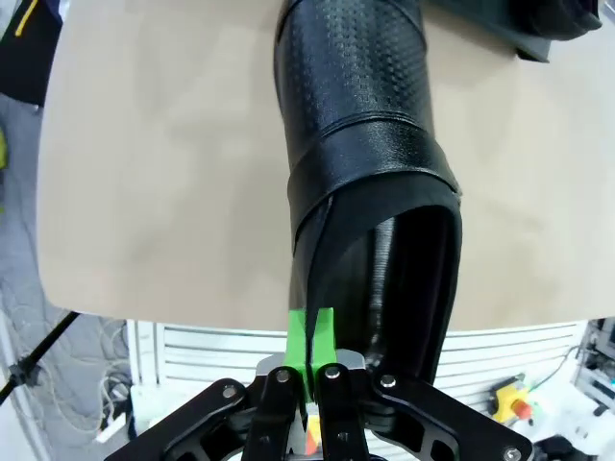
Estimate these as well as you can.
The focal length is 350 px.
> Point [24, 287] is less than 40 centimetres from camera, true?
No.
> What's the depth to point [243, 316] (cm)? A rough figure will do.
36 centimetres.
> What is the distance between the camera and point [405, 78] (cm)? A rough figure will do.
14 centimetres.
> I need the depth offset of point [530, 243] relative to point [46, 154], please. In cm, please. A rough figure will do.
15 centimetres.
